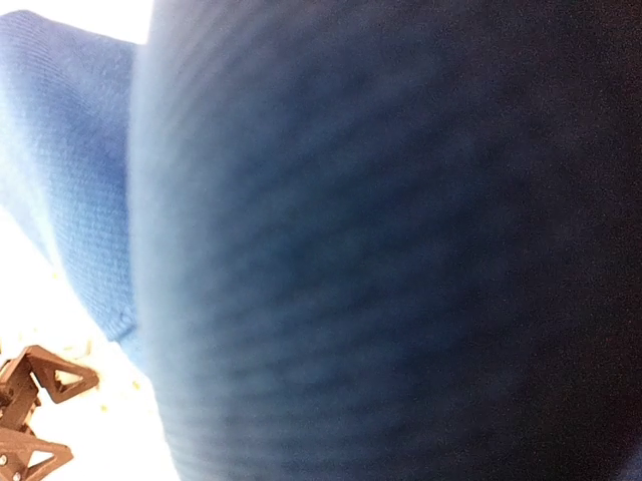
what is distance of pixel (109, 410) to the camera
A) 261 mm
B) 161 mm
A
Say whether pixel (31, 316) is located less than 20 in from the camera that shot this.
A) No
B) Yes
B
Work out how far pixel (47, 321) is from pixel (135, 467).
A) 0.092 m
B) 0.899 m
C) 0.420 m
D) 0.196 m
D
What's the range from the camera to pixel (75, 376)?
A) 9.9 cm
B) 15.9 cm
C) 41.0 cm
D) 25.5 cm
D
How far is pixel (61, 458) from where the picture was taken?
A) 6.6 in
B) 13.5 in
A
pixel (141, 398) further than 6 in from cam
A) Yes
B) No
A
